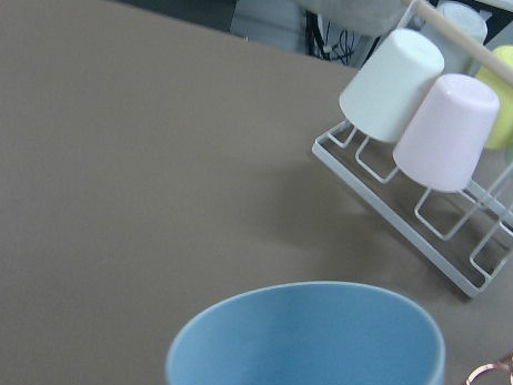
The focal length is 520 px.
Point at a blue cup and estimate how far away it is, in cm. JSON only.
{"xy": [321, 366], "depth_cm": 18.7}
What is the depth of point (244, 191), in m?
0.52
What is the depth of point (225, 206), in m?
0.50
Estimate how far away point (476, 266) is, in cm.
53.7
